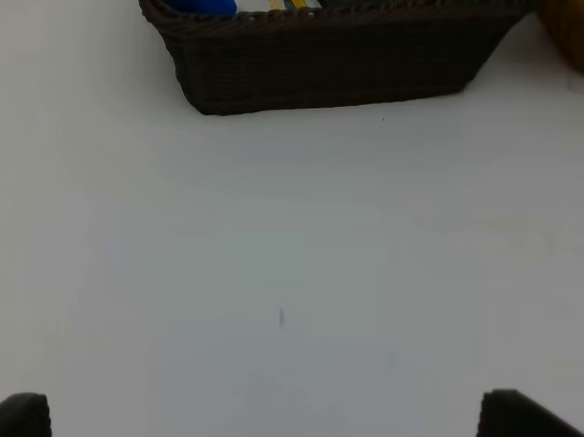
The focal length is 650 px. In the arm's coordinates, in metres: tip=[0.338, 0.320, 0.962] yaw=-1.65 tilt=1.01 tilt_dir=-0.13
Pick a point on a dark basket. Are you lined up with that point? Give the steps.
Dark basket: at (327, 64)
Spot straight below the gripper: below the image
Offset right in the image ≈ 0.073 m
Offset up in the image ≈ 0.345 m
Image right, in the arm's axes = (cos(yaw), sin(yaw)) = (cos(-1.65), sin(-1.65)) = (-0.079, -0.997)
Image up, in the arm's axes = (-sin(yaw), cos(yaw)) = (0.997, -0.079)
Move = offset right * image right + offset up * image up = 0.073 * (-0.079, -0.997) + 0.345 * (0.997, -0.079) = (0.338, -0.100) m
Goal = tip + move = (0.338, 0.320) + (0.338, -0.100) = (0.676, 0.220) m
Distance to move = sqrt(0.338^2 + (-0.100)^2) = 0.352 m
Lined up (within 0.02 m)? 0.352 >= 0.02, so no
